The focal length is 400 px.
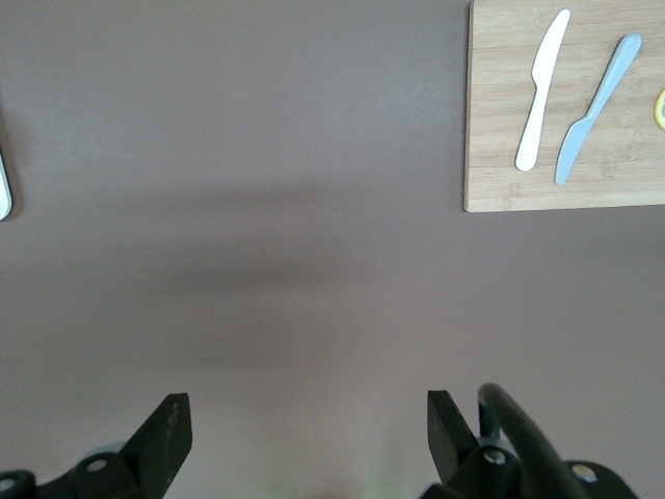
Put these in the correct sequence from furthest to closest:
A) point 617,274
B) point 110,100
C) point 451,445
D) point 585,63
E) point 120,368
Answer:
point 120,368
point 617,274
point 110,100
point 585,63
point 451,445

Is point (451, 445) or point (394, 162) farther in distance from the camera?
point (394, 162)

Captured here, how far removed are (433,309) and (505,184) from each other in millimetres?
186

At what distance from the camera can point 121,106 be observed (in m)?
0.486

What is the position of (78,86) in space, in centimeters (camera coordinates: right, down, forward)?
(-31.0, -19.9, 48.1)

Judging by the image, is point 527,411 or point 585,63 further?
point 527,411

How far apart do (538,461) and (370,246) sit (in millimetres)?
432

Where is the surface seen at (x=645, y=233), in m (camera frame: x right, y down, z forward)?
(0.398, -0.023, 0.510)

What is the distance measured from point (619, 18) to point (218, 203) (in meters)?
0.507

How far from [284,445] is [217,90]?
20.18 inches

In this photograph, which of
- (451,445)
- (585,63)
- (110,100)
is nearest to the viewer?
(451,445)

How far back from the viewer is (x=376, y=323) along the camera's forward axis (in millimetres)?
555

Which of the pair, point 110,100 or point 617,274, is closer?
point 110,100

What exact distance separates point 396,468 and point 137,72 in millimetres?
660

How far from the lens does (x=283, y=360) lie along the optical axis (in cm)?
57.4

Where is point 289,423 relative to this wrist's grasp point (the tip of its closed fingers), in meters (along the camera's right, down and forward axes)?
(-0.058, 0.200, 0.440)

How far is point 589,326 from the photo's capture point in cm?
54.8

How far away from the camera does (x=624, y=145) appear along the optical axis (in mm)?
473

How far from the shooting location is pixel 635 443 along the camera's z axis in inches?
23.54

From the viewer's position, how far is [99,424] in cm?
61.4

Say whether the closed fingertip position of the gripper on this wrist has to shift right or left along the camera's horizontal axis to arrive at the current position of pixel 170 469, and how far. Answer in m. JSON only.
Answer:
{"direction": "left", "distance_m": 0.042}

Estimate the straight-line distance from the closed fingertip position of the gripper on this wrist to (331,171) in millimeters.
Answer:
372

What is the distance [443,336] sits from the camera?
0.557 metres

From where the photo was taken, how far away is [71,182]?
513 mm

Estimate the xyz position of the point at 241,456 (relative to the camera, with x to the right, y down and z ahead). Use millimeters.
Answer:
(-146, 321, 623)

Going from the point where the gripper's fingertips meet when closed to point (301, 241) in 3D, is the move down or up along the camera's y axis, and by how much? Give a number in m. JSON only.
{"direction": "up", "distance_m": 0.072}

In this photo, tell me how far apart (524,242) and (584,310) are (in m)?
0.133
